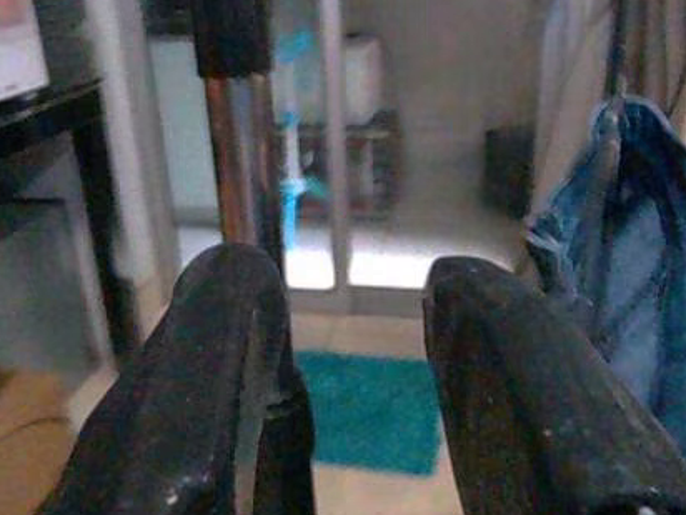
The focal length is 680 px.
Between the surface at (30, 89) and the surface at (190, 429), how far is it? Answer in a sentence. The Euclidean distance from the surface at (190, 429) to the surface at (30, 89) measures 46.1 inches.
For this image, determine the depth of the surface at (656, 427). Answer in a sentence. From where the picture was taken, the surface at (656, 427) is about 2.6 inches away.
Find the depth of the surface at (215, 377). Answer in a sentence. From the viewpoint of this photo, the surface at (215, 377) is 2.6 inches away.
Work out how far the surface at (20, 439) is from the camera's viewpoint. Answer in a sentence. Judging by eye, the surface at (20, 439) is 36.6 inches from the camera.
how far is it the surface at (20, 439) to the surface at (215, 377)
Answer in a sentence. The direct distance between the surface at (20, 439) and the surface at (215, 377) works out to 39.4 inches.
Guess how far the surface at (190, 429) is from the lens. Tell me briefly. The camera depth at the surface at (190, 429) is 2.4 inches.
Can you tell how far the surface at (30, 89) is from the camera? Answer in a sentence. The distance from the camera to the surface at (30, 89) is 42.3 inches.
